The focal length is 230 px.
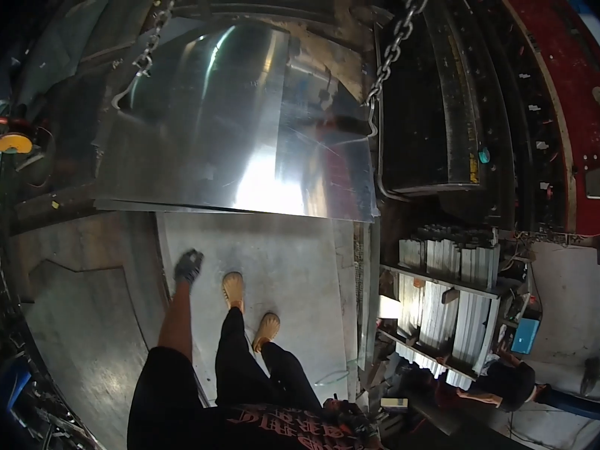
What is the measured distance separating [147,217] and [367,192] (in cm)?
113.2

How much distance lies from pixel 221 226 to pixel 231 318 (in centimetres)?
48.9

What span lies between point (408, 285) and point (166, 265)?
1.603 m

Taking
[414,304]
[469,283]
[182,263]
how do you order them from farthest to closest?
[414,304] > [469,283] > [182,263]

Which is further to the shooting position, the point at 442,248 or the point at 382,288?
the point at 382,288

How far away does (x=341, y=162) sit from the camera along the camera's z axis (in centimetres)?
106.2

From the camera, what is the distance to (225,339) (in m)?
0.855

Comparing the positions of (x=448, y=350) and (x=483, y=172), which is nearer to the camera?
(x=483, y=172)

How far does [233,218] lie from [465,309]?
4.662ft

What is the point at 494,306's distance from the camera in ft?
2.573

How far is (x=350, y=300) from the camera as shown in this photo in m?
1.588

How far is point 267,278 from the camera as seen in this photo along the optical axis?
1.316 meters

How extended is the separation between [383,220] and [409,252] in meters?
0.335

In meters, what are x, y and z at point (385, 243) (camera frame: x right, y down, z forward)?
(0.644, 0.141, 1.664)

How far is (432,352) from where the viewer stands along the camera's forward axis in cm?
118.8

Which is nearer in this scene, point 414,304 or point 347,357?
point 414,304

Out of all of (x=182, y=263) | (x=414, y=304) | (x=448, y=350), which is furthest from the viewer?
(x=414, y=304)

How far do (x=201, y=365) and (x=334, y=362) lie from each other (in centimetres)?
96.0

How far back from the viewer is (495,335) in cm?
132.2

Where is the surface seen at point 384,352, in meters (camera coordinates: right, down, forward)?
(0.770, 1.188, 1.796)

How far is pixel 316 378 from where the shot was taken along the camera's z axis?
4.843 feet

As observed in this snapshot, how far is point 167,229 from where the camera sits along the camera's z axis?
1.115 meters

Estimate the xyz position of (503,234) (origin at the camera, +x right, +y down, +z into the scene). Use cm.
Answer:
(146.3, 6.3, 118.2)
